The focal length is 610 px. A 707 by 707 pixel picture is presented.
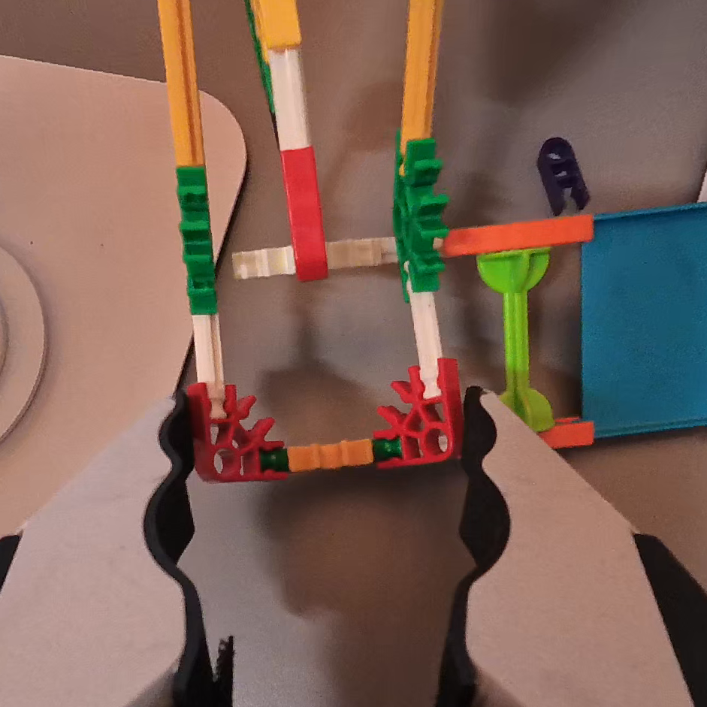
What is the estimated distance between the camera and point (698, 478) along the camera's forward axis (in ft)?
0.57

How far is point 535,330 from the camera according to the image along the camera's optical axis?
192mm

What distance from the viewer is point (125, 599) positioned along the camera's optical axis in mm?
73

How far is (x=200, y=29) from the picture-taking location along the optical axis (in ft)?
0.78

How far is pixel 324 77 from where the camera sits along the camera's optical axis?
0.750 feet

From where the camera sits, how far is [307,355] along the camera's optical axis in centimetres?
19.2

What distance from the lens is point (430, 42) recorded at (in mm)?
134

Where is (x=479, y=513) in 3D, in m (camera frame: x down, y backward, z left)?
(0.028, -0.100, -0.021)

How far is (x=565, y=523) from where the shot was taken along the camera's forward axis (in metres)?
0.09

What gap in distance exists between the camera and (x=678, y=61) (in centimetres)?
22.3
